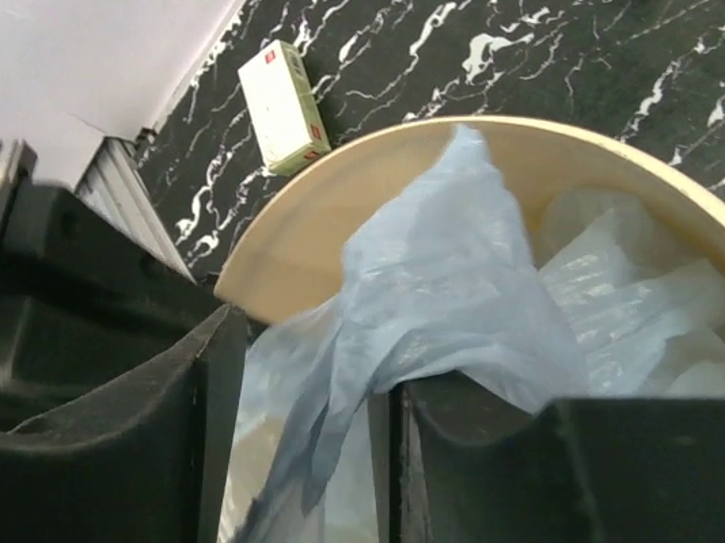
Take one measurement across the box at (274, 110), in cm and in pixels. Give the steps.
Real span ≈ 6.1 cm
Edges: (250, 118), (312, 98)
Apparent span = √((312 - 250)² + (118 - 98)²) = 65 px
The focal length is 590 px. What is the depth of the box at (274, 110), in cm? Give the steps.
Distance from the camera = focal length · real span / apparent span = 590 · 6.1 / 65 = 55.4 cm
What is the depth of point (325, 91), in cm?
54.4
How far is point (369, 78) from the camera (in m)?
0.52
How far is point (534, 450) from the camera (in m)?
0.04
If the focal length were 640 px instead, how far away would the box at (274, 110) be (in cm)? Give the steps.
Distance from the camera = focal length · real span / apparent span = 640 · 6.1 / 65 = 60.1 cm
